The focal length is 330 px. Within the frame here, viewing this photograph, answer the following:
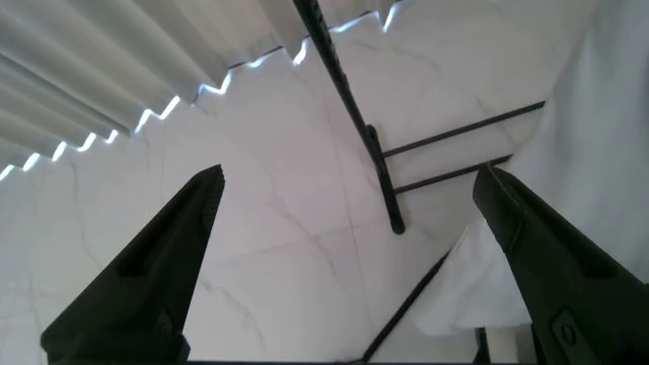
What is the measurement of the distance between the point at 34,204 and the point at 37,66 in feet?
2.538

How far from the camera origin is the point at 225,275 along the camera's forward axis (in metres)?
1.210

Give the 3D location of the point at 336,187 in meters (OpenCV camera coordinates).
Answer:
(0.052, 0.011, 1.203)

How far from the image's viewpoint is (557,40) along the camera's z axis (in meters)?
1.147

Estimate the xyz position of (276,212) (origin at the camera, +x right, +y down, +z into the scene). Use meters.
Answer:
(-0.169, 0.106, 1.242)

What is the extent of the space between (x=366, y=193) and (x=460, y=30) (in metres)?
0.745

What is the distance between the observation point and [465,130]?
3.687 feet

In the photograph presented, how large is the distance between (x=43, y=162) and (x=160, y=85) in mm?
857

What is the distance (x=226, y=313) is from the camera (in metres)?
1.152

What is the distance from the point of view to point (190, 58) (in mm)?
1390

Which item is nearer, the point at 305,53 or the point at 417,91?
the point at 417,91

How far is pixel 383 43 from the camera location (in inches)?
54.11

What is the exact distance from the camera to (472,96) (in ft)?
3.823

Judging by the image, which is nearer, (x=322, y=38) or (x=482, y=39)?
(x=322, y=38)

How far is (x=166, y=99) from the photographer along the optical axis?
1.582 metres

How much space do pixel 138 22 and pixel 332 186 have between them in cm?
95.3

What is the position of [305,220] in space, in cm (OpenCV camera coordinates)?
(-5.7, 13.1, 119.3)

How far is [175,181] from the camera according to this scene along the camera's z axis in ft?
4.718

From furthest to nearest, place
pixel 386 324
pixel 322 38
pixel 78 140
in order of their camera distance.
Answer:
pixel 78 140 > pixel 386 324 > pixel 322 38

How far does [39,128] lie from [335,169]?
1.464 m

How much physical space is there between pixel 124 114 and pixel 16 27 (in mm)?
486

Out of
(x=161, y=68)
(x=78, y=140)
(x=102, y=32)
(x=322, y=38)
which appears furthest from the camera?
(x=78, y=140)
